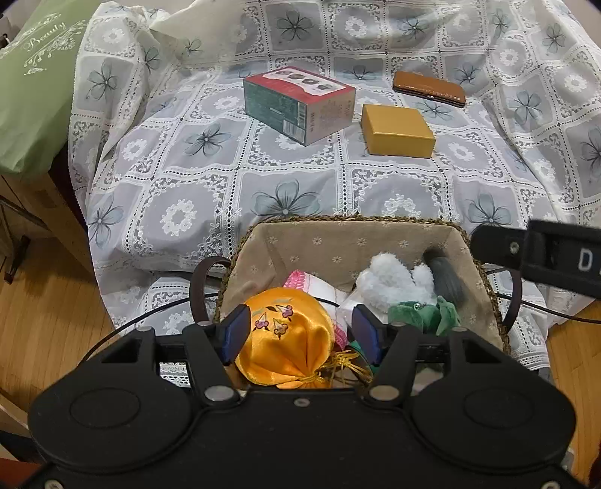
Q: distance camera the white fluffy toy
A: 244 mm.
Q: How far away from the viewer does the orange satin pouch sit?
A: 193 mm.
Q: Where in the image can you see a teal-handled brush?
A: No teal-handled brush in this image.
